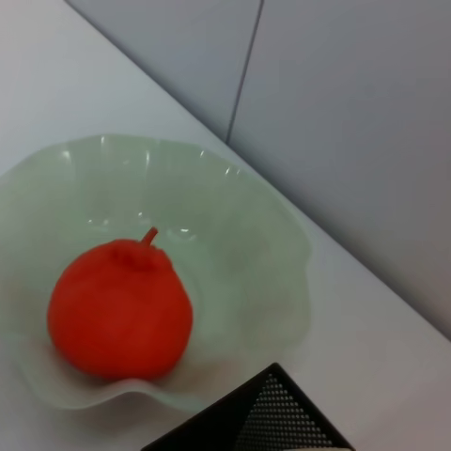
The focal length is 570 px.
Q: Is the orange at pixel (121, 308) narrow enough for a 4 in grip?
A: Yes.
Q: In the image, is the pale green fruit plate at pixel (251, 236) down or up with respect to the orange at pixel (121, 308)?
A: Up.
Q: To reach the orange at pixel (121, 308), does the pale green fruit plate at pixel (251, 236) need to go left or right, judging by the image?
A: Left.
